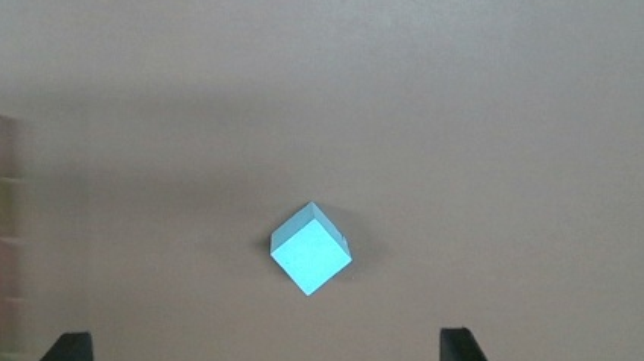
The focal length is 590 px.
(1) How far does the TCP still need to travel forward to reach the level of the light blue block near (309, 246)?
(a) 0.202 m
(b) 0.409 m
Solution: b
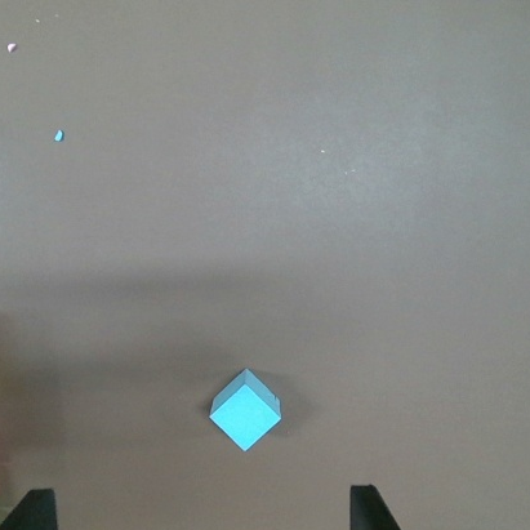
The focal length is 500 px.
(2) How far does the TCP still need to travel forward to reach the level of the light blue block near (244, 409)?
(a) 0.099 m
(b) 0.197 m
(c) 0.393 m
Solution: c
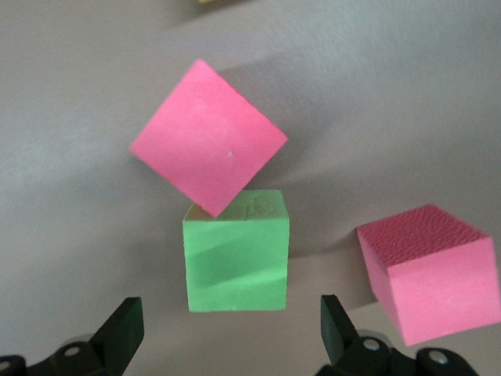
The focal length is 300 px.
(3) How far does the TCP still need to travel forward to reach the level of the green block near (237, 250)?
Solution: 0.010 m.
